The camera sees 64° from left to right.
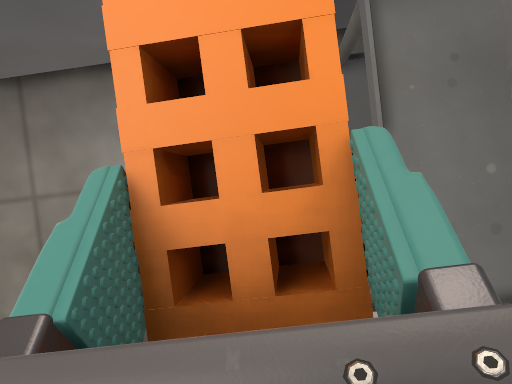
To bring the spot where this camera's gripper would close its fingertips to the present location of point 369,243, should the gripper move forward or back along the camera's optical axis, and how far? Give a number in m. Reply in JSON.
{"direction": "back", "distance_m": 0.026}

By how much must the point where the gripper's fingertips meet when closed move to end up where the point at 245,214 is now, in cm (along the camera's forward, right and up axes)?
(-1.3, 0.0, -0.6)

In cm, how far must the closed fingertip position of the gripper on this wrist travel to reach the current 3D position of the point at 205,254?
4.2

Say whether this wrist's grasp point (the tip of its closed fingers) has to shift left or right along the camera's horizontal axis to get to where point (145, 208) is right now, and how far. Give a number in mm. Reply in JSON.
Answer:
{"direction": "left", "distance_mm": 29}

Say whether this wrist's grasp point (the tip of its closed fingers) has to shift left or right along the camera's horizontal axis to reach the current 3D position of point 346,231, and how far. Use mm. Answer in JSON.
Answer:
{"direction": "right", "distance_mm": 29}

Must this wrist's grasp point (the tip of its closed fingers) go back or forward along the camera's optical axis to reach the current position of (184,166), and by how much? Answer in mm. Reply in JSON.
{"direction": "forward", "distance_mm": 23}

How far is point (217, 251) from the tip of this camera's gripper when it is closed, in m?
0.039

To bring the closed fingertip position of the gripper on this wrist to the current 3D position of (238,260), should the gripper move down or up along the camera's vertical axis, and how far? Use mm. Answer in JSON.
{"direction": "down", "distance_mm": 19}

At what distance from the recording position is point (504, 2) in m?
0.213

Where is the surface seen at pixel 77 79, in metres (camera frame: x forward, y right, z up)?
(1.096, -0.475, 0.299)

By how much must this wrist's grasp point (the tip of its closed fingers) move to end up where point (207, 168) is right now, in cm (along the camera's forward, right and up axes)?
(2.9, -1.5, 1.0)

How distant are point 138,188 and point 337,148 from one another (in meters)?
0.059

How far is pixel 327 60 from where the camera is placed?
11.5 centimetres

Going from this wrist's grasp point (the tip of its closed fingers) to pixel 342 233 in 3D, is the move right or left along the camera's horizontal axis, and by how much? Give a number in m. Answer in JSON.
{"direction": "right", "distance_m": 0.028}

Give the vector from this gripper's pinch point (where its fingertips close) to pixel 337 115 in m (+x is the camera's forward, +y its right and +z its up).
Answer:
(-0.016, 0.026, 0.022)

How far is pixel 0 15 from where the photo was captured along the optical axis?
0.730m

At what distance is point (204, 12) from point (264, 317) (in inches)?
3.50

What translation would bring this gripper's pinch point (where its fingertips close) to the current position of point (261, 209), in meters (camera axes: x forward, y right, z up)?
(-0.013, 0.005, -0.004)

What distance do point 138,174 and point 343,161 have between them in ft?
0.195

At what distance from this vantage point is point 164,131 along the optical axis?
119 millimetres
